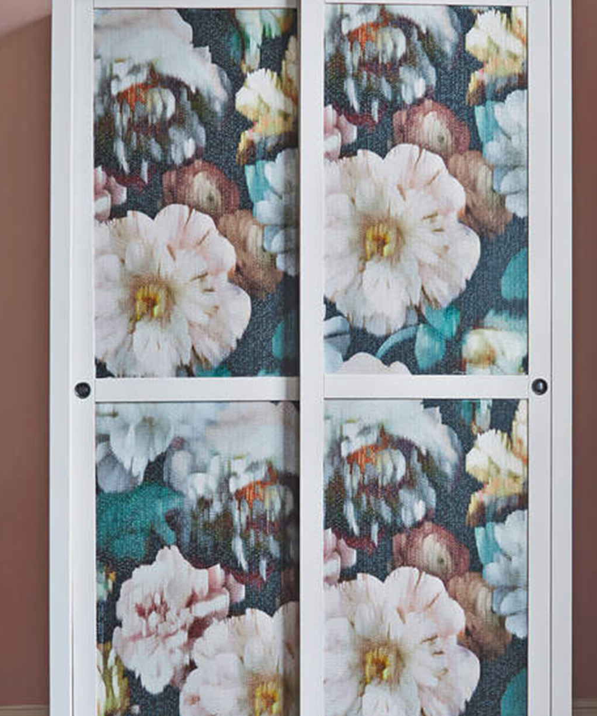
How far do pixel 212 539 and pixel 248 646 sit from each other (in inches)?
8.9

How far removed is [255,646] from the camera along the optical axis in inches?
109

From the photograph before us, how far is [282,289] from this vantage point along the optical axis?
9.03 feet

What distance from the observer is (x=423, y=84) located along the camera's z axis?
106 inches

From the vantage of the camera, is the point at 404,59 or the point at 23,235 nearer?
the point at 404,59

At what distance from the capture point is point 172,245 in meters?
2.73

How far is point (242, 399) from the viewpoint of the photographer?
276cm

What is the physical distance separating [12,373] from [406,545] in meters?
1.06

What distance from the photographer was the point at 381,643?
109 inches

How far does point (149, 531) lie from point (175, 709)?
359 millimetres

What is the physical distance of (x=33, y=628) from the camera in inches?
128

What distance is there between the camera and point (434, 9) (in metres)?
2.69

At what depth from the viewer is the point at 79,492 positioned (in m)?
2.75

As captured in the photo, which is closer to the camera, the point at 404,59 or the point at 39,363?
the point at 404,59

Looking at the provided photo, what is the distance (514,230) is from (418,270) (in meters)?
0.21

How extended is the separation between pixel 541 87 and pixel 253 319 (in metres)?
0.76

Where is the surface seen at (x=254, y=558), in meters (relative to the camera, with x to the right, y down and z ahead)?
(-0.09, 0.40, 2.77)

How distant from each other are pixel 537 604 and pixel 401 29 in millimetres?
1202

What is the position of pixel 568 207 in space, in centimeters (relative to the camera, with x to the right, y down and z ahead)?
(55, -31, 271)

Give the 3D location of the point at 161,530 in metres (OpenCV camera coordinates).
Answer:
(-0.28, 0.35, 2.77)
